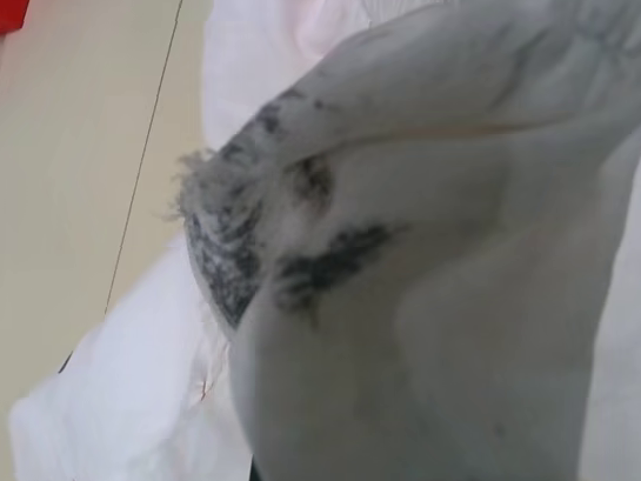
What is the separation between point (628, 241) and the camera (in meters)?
0.186

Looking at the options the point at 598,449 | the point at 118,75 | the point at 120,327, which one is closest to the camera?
the point at 598,449

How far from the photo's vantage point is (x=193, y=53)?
297 mm

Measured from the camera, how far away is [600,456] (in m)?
0.157

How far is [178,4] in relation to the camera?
32.3cm

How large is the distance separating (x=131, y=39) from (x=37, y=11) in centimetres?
14.8

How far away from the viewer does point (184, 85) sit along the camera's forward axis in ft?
0.944

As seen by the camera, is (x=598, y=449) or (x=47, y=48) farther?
(x=47, y=48)

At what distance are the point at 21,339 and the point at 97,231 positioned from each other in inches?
3.43

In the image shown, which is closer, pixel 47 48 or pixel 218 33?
pixel 218 33

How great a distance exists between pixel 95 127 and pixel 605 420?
1.092 ft

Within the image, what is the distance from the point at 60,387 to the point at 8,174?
0.194 metres

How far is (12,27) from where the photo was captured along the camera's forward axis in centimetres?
41.0

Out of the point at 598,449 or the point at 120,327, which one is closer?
the point at 598,449

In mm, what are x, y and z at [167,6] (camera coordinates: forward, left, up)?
(328, 108, 166)

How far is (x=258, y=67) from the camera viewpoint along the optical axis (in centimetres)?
27.7

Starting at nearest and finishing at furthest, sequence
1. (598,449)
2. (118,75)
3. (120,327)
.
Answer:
(598,449) < (120,327) < (118,75)

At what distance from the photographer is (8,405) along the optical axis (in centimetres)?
28.9

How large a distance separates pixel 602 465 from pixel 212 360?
0.166 m

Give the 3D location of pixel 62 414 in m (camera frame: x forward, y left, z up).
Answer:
(0.248, 0.135, -0.092)

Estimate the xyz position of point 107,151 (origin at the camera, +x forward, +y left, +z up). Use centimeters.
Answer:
(30.9, 14.1, 5.9)

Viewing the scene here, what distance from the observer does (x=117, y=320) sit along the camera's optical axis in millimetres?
246

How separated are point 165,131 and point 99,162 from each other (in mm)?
62
